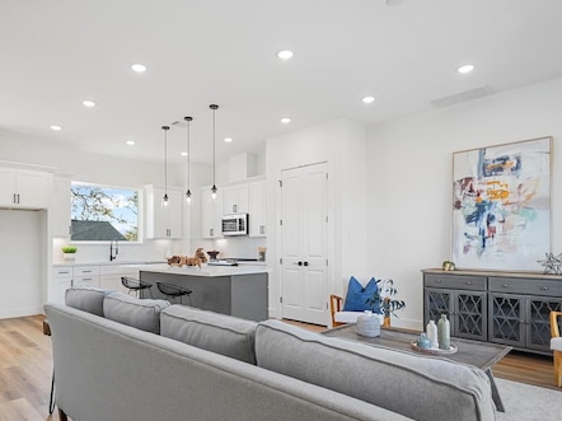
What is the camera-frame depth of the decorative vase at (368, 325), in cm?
307.2
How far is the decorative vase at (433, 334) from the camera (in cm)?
270.3
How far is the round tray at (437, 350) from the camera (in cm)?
260.7
